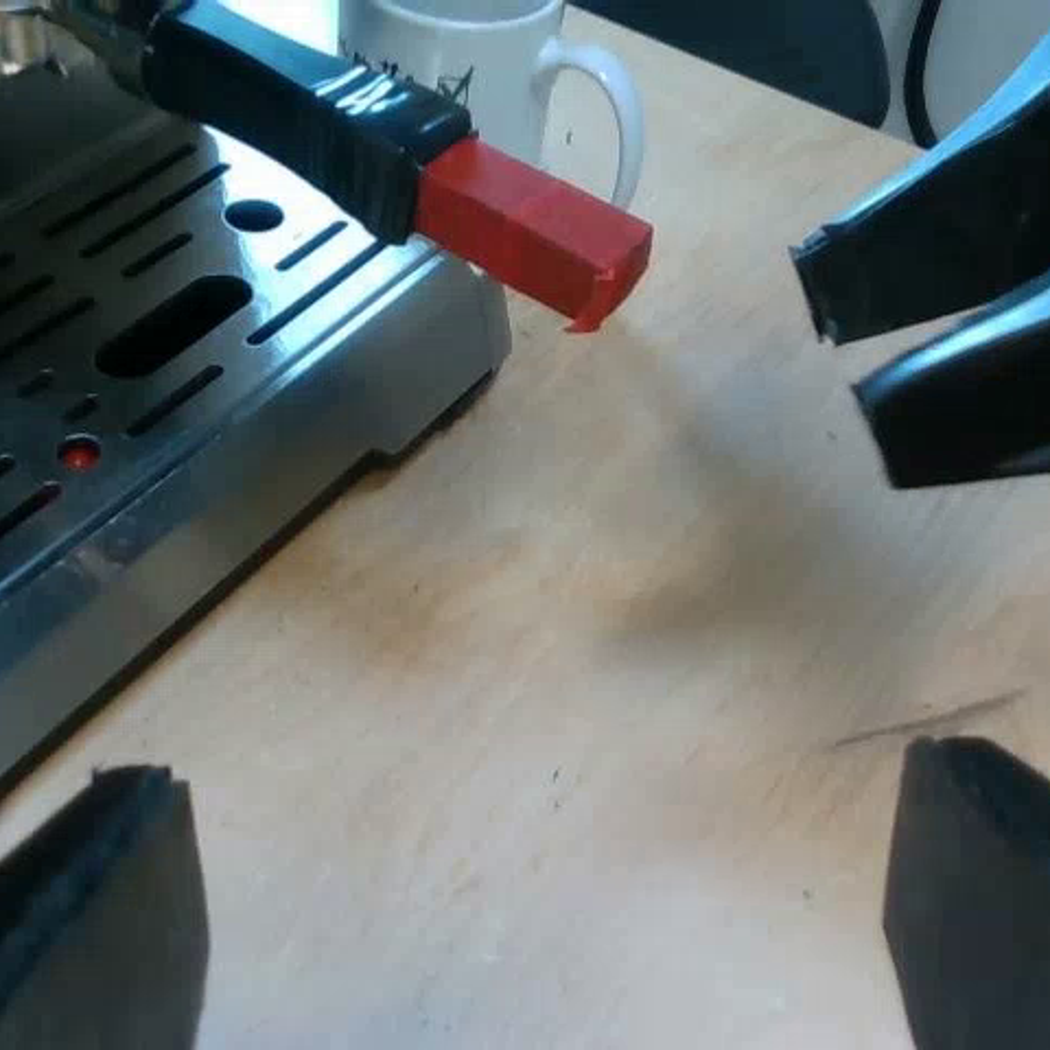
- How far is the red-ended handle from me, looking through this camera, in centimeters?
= 26.2
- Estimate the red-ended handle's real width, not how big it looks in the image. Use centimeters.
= 2.4
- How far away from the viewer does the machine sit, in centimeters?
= 35.0
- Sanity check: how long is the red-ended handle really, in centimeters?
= 4.9
